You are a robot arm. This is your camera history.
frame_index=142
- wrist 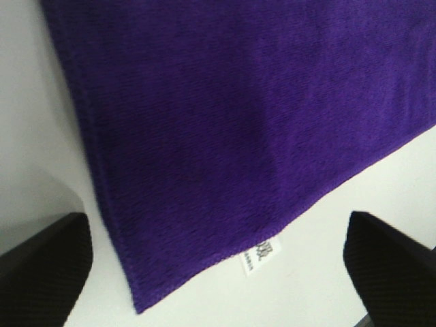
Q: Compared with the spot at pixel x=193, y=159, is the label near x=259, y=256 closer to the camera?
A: No.
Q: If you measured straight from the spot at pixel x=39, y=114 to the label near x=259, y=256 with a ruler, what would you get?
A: Looks like 4.6in.
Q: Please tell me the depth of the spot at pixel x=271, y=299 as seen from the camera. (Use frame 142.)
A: I'd estimate 7.1in.
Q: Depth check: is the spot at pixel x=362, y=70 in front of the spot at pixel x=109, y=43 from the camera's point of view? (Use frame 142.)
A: No.
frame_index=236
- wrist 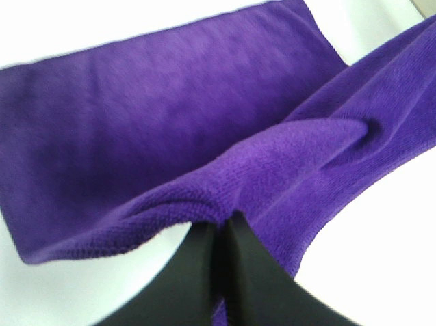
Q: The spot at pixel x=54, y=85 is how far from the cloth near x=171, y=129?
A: They're about 3.5in apart.
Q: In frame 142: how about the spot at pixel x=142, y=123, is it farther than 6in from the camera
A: No.
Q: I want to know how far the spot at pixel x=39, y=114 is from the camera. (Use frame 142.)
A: Roughly 4.1in.
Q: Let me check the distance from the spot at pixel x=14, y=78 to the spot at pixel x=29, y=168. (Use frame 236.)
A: Roughly 2.6in in a straight line.
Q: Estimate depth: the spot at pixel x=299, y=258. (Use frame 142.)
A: It's about 7.4in away.
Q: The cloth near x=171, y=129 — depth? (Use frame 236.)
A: That's 10.4in.
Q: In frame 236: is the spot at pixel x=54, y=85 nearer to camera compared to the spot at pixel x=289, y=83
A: Yes.
